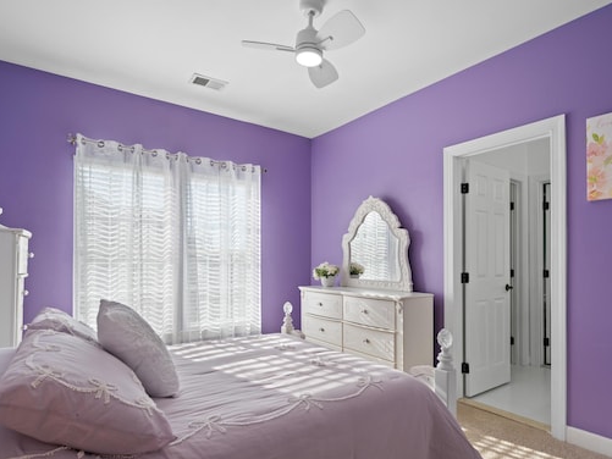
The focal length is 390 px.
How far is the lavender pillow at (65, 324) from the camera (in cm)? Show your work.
Endpoints: (25, 326), (97, 337)
Physical size ≈ 33.0 cm
Size in the image = √((97 - 25)² + (337 - 326)²) = 73 px
Distance from the camera = focal length · physical size / size in the image = 390 · 33.0 / 73 = 176.3 cm
